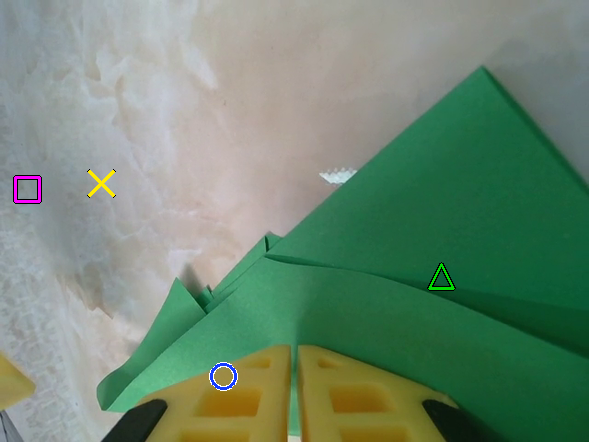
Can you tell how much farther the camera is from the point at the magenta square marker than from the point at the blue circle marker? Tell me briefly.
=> Something like 15.6 centimeters.
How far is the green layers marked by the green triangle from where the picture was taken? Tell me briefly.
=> Somewhere near 6.6 centimeters.
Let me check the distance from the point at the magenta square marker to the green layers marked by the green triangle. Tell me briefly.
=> Looks like 25.9 centimeters.
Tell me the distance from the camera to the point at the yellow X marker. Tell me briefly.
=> I'd estimate 15.5 centimeters.
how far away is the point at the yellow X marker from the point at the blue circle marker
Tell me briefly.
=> Somewhere around 11.8 centimeters.
